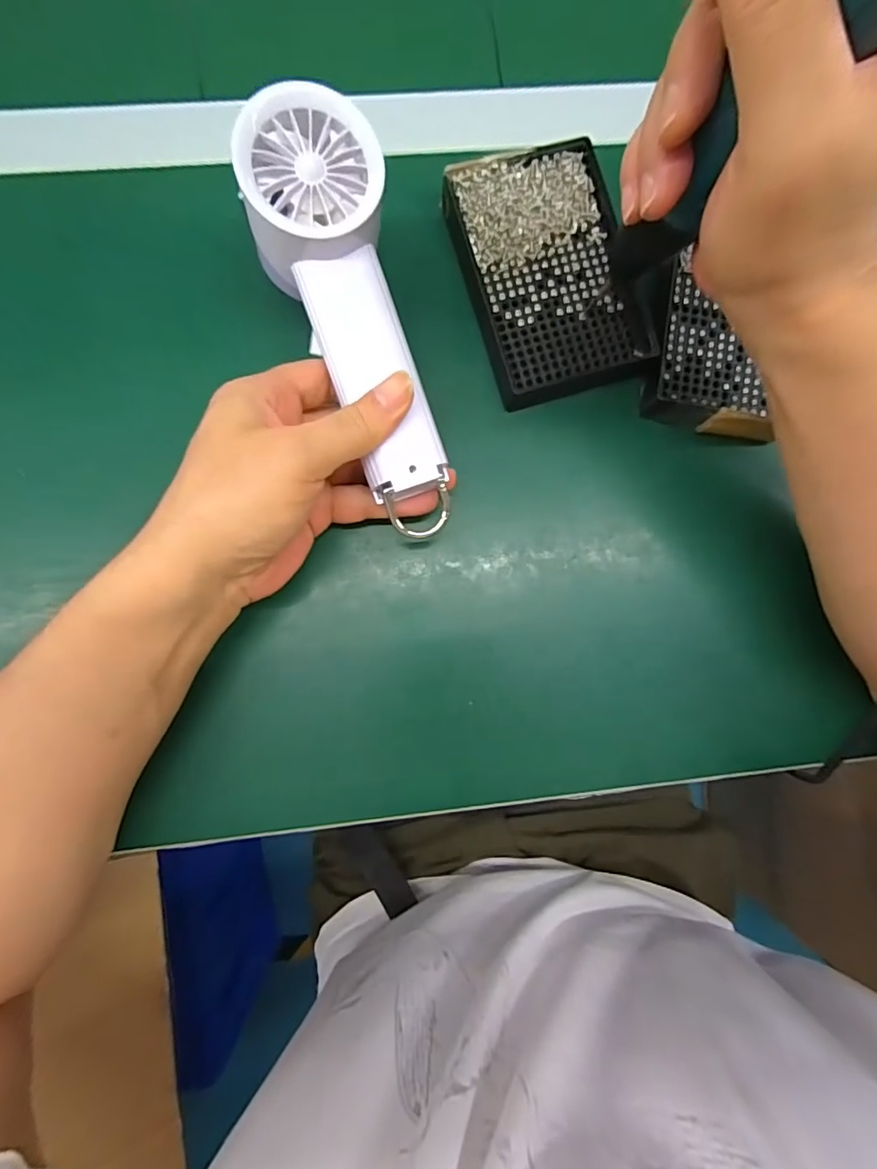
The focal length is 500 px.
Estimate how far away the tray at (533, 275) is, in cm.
29.3
